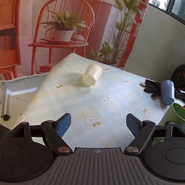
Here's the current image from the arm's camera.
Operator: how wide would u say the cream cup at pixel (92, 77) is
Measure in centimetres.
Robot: 5.3
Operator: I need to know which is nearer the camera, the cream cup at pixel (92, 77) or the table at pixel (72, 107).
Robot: table
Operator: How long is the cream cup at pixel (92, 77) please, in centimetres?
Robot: 8.3
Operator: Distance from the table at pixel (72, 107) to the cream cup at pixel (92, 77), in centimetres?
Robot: 12.2
